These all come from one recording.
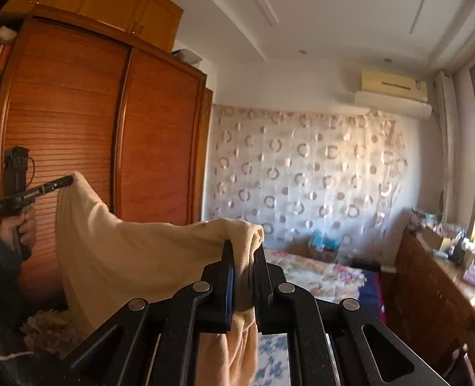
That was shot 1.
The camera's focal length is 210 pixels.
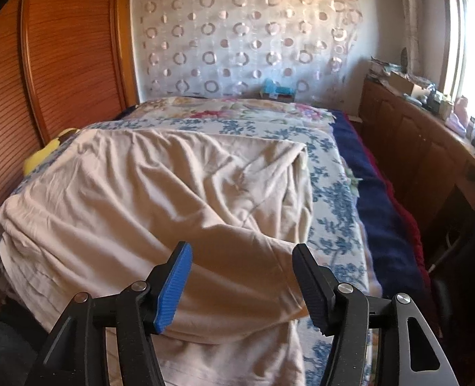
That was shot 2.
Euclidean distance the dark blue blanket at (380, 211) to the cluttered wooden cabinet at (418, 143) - 0.81m
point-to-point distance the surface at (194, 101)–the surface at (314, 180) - 1.33m
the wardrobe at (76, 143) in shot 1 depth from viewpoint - 0.78m
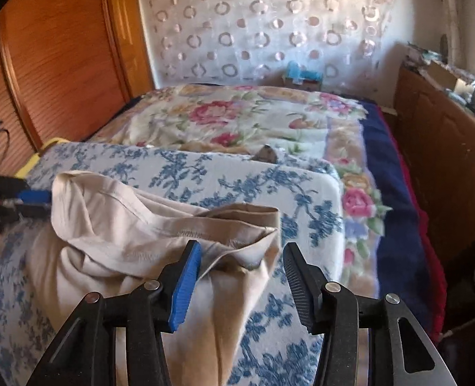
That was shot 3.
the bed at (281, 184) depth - 0.22m
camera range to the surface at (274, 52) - 1.50m
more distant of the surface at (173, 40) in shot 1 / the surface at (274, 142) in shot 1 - the surface at (274, 142) in shot 1
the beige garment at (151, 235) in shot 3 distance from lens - 0.15m
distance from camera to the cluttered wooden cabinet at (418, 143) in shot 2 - 0.91m
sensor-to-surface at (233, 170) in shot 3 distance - 0.25m
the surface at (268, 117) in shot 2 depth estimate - 1.16m
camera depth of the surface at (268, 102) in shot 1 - 2.24m
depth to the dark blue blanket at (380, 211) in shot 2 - 0.58m
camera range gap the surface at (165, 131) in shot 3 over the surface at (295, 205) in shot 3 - 0.67m
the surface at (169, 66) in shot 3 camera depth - 1.83m
